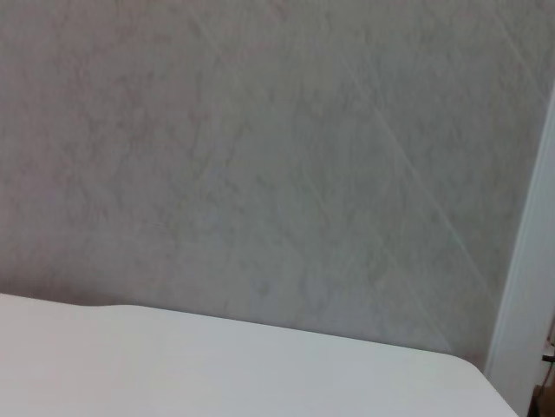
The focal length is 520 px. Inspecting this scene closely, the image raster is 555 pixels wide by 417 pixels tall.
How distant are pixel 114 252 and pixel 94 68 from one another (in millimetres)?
204

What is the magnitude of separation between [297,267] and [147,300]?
7.09 inches

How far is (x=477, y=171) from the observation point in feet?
1.841

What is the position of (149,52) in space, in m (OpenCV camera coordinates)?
(-0.139, -0.164, 0.551)

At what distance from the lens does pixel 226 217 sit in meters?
0.587

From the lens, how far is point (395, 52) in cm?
53.7

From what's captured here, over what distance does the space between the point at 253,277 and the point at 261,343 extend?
0.075 m

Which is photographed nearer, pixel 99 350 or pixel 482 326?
pixel 99 350

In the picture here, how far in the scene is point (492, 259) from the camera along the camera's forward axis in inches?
22.93

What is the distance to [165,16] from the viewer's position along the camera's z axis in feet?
1.777

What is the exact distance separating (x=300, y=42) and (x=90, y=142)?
251 millimetres

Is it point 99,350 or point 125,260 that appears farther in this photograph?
point 125,260

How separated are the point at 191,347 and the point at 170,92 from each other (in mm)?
267

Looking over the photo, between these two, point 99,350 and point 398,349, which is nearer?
point 99,350

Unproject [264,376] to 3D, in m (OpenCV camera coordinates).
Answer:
(-0.018, 0.158, 0.499)

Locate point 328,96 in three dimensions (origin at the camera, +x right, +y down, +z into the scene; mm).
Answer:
(47, -118, 551)

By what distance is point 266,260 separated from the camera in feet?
1.955

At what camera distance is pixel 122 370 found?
1.556ft

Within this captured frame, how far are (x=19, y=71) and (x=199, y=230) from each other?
25.4 cm

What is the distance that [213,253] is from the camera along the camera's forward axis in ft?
1.963

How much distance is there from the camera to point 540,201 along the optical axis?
0.558 m
